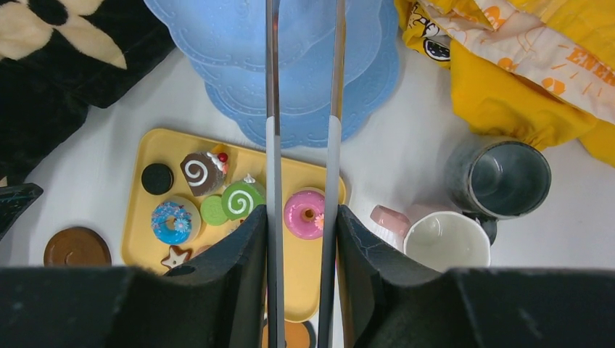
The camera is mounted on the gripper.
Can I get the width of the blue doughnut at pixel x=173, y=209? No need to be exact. The blue doughnut at pixel x=173, y=209: about 6 cm.
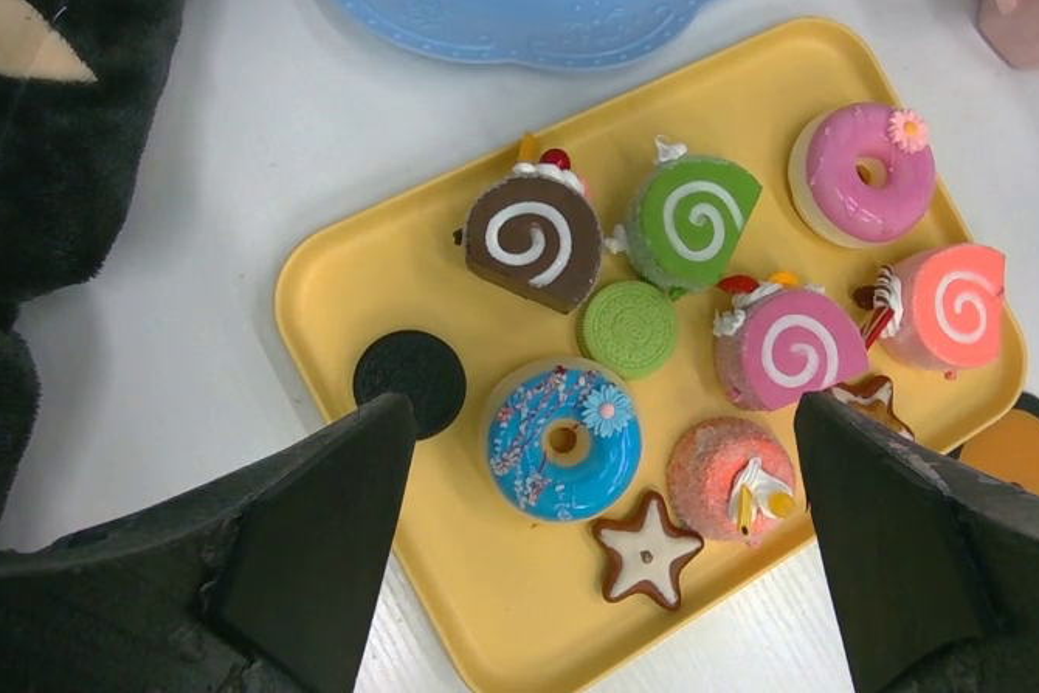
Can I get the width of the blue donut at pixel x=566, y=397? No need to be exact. The blue donut at pixel x=566, y=397: about 6 cm.
